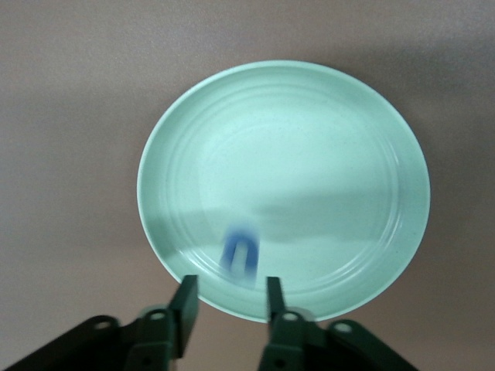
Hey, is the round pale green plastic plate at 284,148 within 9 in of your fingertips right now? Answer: Yes.
